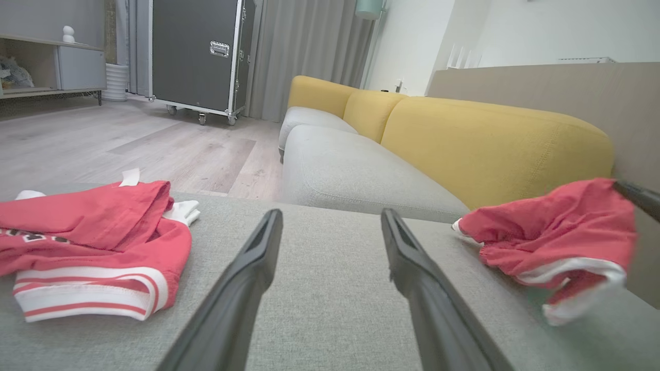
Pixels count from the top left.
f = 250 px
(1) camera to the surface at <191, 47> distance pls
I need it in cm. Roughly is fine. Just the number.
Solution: 212
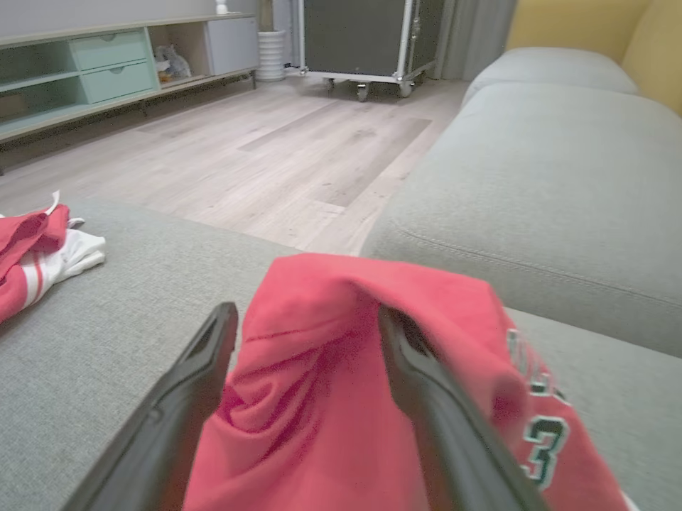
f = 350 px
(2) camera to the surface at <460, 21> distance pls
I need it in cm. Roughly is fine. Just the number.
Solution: 297
